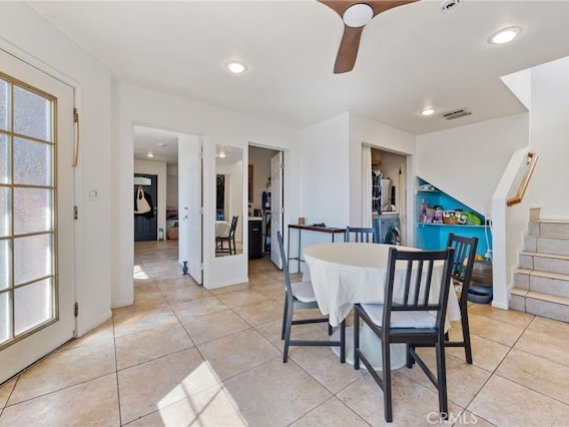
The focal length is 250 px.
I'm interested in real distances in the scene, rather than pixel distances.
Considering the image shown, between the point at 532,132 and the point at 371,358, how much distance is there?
14.4 ft

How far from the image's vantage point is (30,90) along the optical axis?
5.84 ft

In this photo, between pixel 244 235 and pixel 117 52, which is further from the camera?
pixel 244 235

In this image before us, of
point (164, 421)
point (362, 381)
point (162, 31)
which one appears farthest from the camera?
point (162, 31)

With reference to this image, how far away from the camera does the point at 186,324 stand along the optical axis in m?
2.38

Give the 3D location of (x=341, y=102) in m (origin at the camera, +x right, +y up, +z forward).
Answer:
(0.74, 1.44, 3.16)

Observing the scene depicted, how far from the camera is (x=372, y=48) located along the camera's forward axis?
6.72ft

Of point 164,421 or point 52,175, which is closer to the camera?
point 164,421

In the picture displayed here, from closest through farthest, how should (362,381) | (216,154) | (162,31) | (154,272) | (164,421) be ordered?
(164,421) < (362,381) < (162,31) < (216,154) < (154,272)

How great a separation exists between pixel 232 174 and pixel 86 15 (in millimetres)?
2077

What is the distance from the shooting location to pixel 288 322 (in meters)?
1.78

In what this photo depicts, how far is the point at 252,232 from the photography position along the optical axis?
5080 millimetres

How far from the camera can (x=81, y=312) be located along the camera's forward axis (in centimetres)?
217

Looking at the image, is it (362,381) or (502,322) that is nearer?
(362,381)

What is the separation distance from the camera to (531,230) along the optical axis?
3.14 meters

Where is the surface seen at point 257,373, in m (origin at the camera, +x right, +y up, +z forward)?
(-0.17, -1.08, 1.66)

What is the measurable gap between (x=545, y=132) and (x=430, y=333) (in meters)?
4.39

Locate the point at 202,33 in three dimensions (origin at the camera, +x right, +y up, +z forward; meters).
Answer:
(-0.62, 1.39, 1.92)

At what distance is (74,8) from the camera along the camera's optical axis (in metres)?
1.73

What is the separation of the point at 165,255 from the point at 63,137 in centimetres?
413

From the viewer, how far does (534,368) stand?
5.41ft

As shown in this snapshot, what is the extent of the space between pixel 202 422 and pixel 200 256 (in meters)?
2.41

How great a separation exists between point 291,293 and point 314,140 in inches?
113
